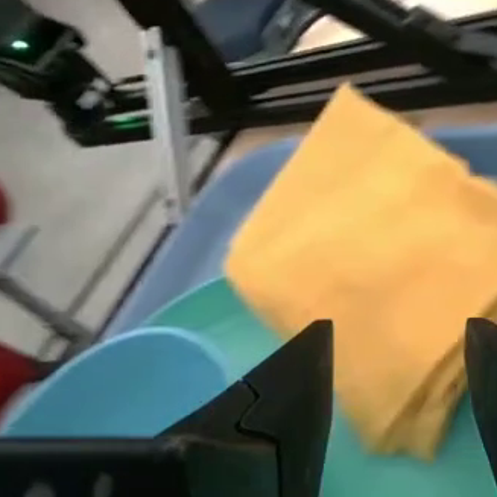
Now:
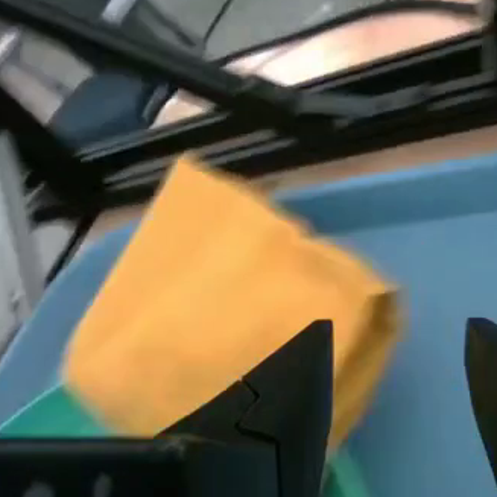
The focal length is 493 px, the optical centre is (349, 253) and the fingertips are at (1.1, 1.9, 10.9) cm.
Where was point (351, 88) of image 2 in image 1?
out of view
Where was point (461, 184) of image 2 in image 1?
out of view
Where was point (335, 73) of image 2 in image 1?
[495, 11]
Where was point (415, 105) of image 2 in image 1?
out of view
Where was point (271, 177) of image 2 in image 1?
[418, 112]
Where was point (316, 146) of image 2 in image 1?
[464, 87]
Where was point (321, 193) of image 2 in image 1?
[475, 134]
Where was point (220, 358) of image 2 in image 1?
[376, 276]
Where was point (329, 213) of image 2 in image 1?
[481, 155]
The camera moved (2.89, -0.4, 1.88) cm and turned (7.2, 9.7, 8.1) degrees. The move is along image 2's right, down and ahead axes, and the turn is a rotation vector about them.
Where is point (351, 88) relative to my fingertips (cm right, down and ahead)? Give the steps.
Same point in image 1: out of view, so can't triangulate
Depth ≈ 31.9 cm
Right of the camera = (x − centre x) × depth ÷ focal length = (351 − 349) × 31.9 ÷ 493 = 0.1 cm
Down from the camera = (y − centre y) × depth ÷ focal length = (88 − 253) × 31.9 ÷ 493 = -10.7 cm
From the fingertips = (right, down, depth) − fingertips = (0.1, -10.7, 31.9) − (1.1, 1.9, 10.9) = (-1.0, -12.6, 21.0) cm
Would closing now pinch that exact spot? no
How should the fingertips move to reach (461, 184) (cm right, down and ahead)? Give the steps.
Same point in image 1: out of view, so can't triangulate
Depth ≈ 23.3 cm
Right of the camera = (x − centre x) × depth ÷ focal length = (461 − 349) × 23.3 ÷ 493 = 5.3 cm
Down from the camera = (y − centre y) × depth ÷ focal length = (184 − 253) × 23.3 ÷ 493 = -3.3 cm
From the fingertips = (right, down, depth) − fingertips = (5.3, -3.3, 23.3) − (1.1, 1.9, 10.9) = (4.2, -5.2, 12.4) cm
Would closing now pinch that exact spot? no
